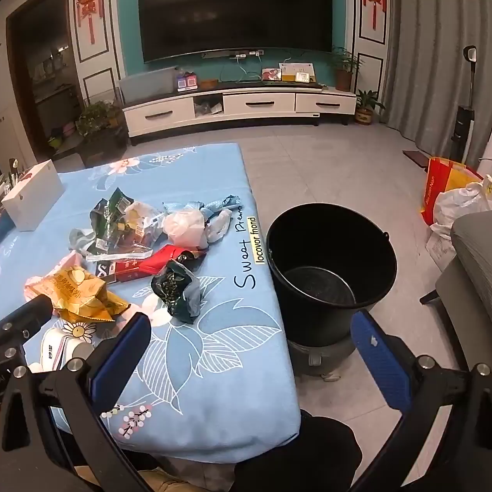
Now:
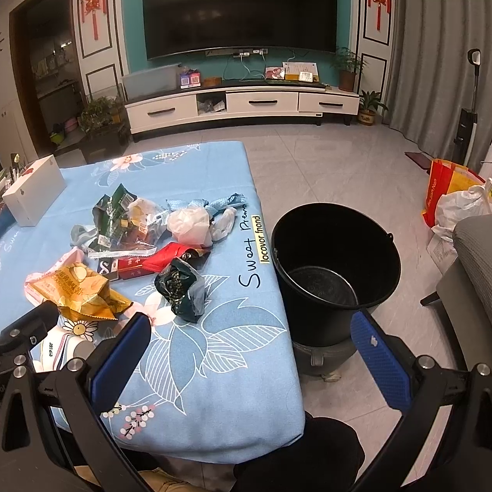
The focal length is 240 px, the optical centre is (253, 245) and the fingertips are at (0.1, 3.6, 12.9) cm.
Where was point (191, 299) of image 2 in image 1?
[186, 300]
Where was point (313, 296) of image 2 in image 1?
[308, 296]
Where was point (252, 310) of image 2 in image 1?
[247, 311]
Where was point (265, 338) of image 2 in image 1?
[260, 338]
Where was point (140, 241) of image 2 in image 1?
[136, 244]
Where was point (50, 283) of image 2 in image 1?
[48, 286]
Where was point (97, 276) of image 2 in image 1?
[95, 279]
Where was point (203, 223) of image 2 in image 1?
[198, 225]
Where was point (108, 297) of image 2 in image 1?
[106, 299]
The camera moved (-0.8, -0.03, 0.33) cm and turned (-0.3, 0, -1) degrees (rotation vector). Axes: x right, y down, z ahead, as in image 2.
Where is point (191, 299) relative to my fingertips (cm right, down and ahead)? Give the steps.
Same point in image 1: (186, 300)
Lens distortion: small
Corrected for the turn = (186, 300) rotated by (0.3, 0, 1) degrees = (185, 298)
Parallax in x = 185 - 191 = -6 px, too small to triangulate
Estimated depth ≈ 26.4 cm
Right of the camera ≈ -7.1 cm
Down from the camera ≈ 6.3 cm
From the fingertips = (right, down, depth) - fingertips = (-7.1, 6.3, 26.4) - (0.1, 3.6, 12.9) = (-7.2, 2.7, 13.5) cm
Between the fingers? no
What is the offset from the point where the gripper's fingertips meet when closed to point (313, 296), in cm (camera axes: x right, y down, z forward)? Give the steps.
Same point in image 1: (308, 296)
Lens distortion: small
Corrected for the turn = (308, 296) rotated by (0.3, 0, 1) degrees = (307, 296)
Parallax in x = 307 - 313 = -6 px, too small to triangulate
Estimated depth ≈ 29.7 cm
Right of the camera ≈ 7.8 cm
Down from the camera ≈ 6.6 cm
From the fingertips = (right, down, depth) - fingertips = (7.8, 6.6, 29.7) - (0.1, 3.6, 12.9) = (7.7, 3.0, 16.8) cm
Between the fingers? no
